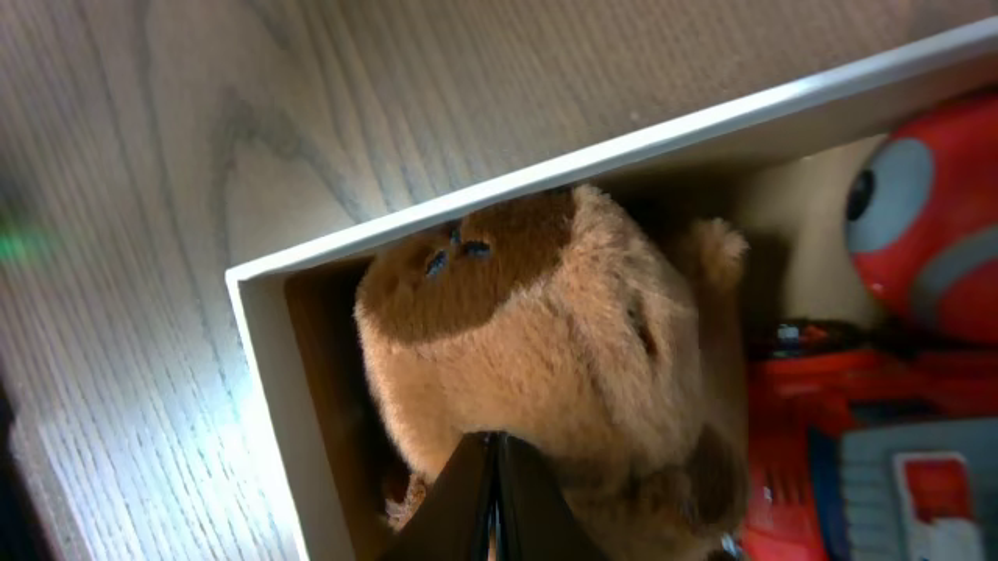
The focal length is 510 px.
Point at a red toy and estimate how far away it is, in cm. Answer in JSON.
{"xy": [936, 204], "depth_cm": 10.4}
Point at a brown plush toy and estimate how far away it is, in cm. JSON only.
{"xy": [530, 328], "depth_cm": 9.2}
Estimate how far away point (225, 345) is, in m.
0.202
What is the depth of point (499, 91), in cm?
17.9
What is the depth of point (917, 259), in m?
0.108
